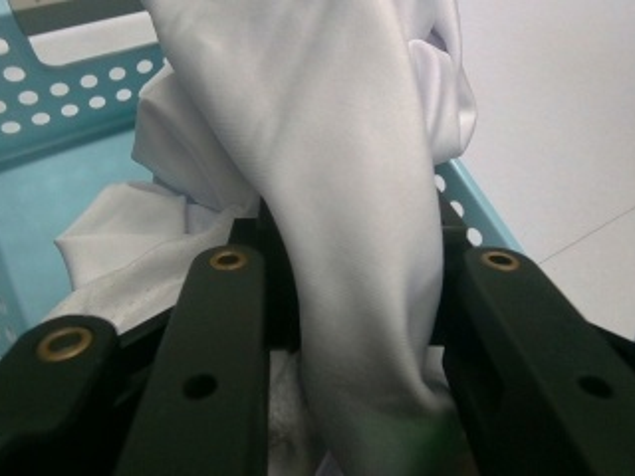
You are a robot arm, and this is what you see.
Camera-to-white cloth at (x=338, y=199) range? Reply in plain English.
It's about 8.1 centimetres away.
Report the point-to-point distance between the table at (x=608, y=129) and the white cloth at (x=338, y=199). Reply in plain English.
Best guess: 36.2 centimetres.
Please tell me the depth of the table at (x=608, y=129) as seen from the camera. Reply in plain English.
Looks like 34.8 centimetres.
